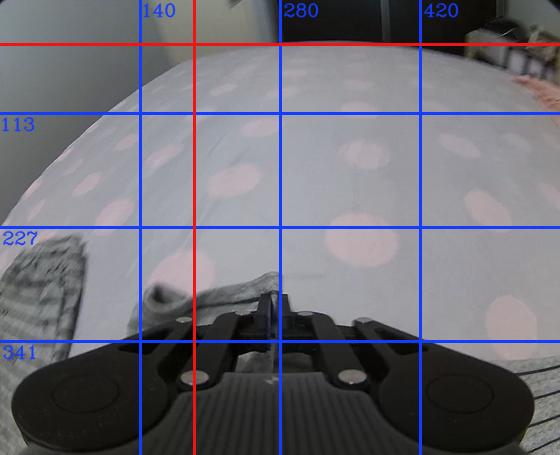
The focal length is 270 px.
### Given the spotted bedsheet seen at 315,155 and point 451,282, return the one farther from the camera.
the spotted bedsheet seen at 315,155

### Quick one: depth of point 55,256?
0.266 m

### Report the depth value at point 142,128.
0.539 m

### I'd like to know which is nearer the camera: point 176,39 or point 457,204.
point 457,204

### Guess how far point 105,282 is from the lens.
0.261 m

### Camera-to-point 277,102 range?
0.489 m

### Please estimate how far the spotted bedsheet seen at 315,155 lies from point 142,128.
0.442 m

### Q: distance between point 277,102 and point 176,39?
1.808 m

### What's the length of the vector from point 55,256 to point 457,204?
0.524 m

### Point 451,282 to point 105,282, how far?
0.371 m

